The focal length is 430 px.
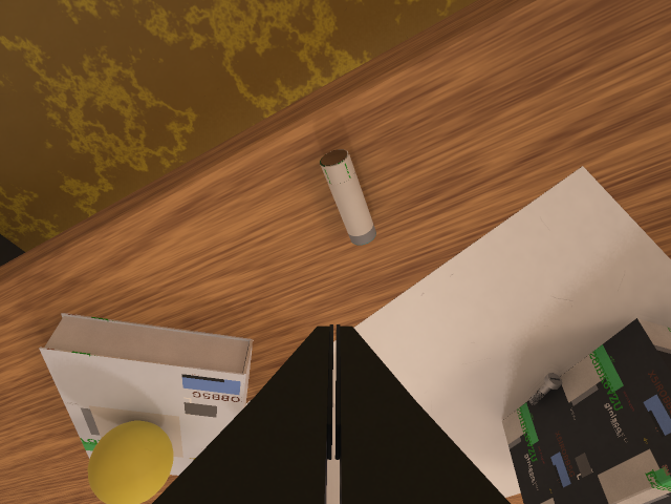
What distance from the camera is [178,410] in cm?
32.1

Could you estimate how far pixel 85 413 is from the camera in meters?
0.329

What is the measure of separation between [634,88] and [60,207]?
1257 mm

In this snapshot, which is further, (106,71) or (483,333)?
(106,71)

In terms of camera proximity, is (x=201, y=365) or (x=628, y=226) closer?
(x=628, y=226)

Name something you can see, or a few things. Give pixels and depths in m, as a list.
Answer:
- book (148, 380): 0.294 m
- bolt (548, 384): 0.320 m
- ball (130, 463): 0.293 m
- battery (348, 195): 0.206 m

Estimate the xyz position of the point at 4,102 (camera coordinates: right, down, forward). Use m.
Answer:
(-0.711, -0.321, 0.931)

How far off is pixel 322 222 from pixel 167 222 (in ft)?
0.280

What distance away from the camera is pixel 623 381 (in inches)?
10.90

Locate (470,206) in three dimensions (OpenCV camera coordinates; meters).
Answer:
(0.070, -0.024, 0.225)

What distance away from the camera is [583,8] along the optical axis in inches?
6.42

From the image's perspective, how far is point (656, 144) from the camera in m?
0.199

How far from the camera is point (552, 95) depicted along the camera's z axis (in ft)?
0.608

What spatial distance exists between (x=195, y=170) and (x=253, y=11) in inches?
27.69

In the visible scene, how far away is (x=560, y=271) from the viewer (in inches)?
10.02

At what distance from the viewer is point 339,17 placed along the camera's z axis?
0.802 meters

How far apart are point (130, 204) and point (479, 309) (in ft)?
0.725

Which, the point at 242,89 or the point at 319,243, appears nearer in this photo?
the point at 319,243
